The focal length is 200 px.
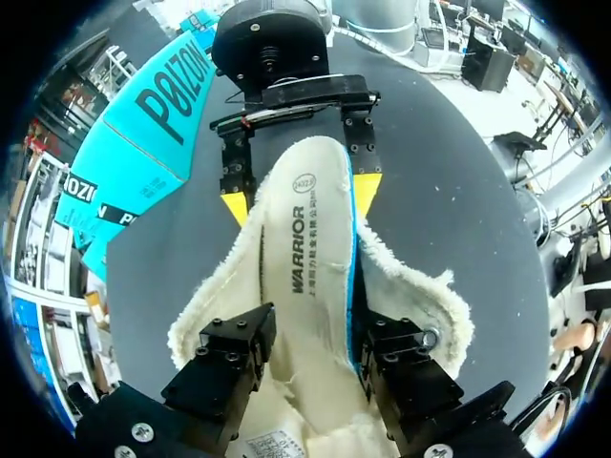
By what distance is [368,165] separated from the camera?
122 mm

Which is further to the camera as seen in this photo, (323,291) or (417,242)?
(417,242)

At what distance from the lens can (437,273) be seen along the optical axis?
0.135m

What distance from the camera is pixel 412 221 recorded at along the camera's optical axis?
0.151 metres

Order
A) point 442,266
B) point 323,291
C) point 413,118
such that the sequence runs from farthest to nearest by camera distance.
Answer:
point 413,118
point 442,266
point 323,291

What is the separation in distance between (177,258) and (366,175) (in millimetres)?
214

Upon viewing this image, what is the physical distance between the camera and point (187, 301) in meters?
0.179

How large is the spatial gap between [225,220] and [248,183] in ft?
0.220

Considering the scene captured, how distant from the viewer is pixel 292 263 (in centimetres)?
11.3

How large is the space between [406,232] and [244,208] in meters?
0.125

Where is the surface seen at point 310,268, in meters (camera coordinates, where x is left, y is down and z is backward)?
(0.000, 0.018, -0.108)

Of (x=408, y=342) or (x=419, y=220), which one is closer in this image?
(x=408, y=342)

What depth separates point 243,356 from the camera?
0.065 meters

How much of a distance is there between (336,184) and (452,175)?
130 millimetres

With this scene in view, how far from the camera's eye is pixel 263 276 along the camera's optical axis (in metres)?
0.120

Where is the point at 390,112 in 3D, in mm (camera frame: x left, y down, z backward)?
(-90, -139, -185)

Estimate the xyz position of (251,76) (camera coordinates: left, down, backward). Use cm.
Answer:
(4.5, -11.9, -11.3)

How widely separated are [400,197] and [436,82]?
22.4cm

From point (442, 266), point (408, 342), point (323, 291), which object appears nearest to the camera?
point (408, 342)

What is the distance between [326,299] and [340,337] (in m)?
0.022

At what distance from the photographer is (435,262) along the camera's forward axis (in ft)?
0.453

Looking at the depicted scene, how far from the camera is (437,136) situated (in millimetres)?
166

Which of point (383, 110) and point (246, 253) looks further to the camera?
point (383, 110)
